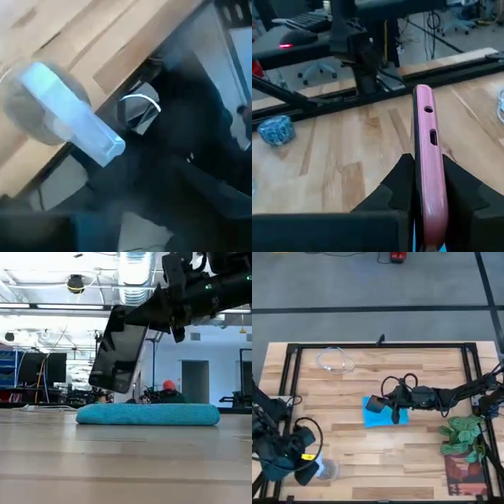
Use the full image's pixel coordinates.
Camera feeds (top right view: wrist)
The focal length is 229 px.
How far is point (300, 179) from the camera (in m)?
0.35
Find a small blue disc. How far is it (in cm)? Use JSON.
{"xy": [276, 129], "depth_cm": 42.8}
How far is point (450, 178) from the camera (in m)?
0.08
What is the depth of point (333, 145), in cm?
41.7
